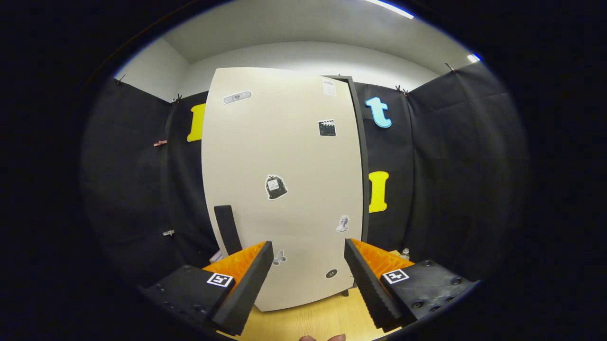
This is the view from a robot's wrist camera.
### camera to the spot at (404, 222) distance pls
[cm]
About 104.5 cm.

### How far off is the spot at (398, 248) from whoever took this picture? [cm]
106.4 cm.

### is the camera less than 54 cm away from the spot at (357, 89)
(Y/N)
N

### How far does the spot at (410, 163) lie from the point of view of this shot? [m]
About 1.016 m from the camera.

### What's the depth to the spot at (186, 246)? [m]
Somewhere near 0.653 m.

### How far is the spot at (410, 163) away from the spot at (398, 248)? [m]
~0.854 m

